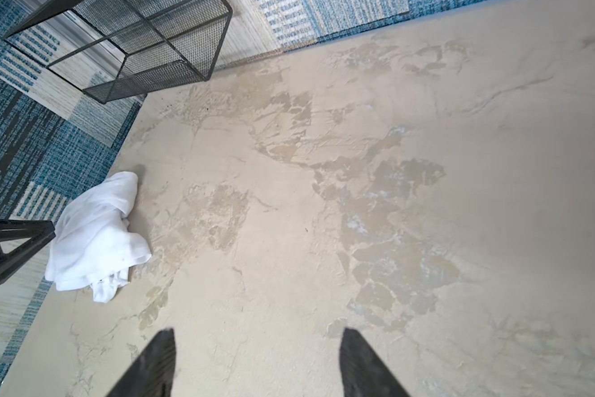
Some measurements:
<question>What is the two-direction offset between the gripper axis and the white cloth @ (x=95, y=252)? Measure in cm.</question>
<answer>24.2 cm left, then 21.9 cm down.</answer>
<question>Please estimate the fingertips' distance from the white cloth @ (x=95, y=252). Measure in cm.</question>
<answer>44.8 cm.</answer>
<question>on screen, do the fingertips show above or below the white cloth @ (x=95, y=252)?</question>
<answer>Below.</answer>
